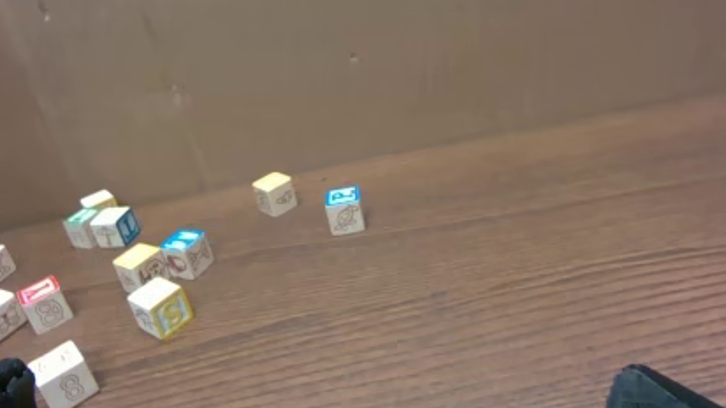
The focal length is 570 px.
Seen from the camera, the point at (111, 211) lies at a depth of 21.8 inches.
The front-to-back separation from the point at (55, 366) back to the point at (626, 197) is 4.0 inches.
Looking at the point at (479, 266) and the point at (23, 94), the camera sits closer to the point at (479, 266).
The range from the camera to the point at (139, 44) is 22.1 inches.
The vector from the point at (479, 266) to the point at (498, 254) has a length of 0.8 inches.
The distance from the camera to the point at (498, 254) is 16.8 inches.
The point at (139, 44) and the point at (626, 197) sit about 18.6 inches from each other.
